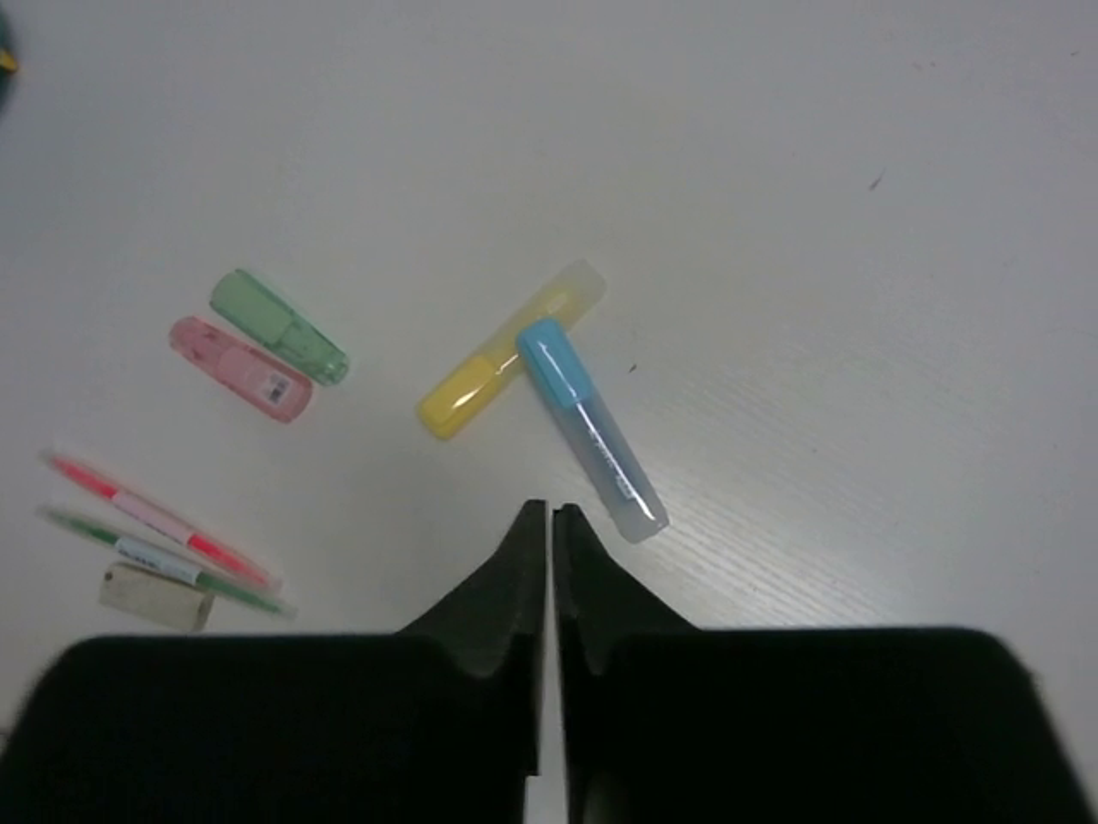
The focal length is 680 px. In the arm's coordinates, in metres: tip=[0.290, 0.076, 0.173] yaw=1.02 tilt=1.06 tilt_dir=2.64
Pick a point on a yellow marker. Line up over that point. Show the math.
Yellow marker: at (567, 299)
Spot straight below the gripper: (583, 540)
Gap right in the picture: about -0.007 m
Gap up in the picture: about 0.125 m
Picture right, in the arm's axes = (cos(yaw), sin(yaw)) = (cos(1.02), sin(1.02)) = (0.523, 0.852)
Picture up, in the arm's axes = (-sin(yaw), cos(yaw)) = (-0.852, 0.523)
Move = gap right * picture right + gap up * picture up = -0.007 * (0.523, 0.852) + 0.125 * (-0.852, 0.523) = (-0.110, 0.059) m
New position = tip + move = (0.290, 0.076) + (-0.110, 0.059) = (0.180, 0.135) m
Distance to move = sqrt((-0.110)^2 + 0.059^2) = 0.125 m
Lined up before moving (within 0.02 m)? 0.125 >= 0.02, so no
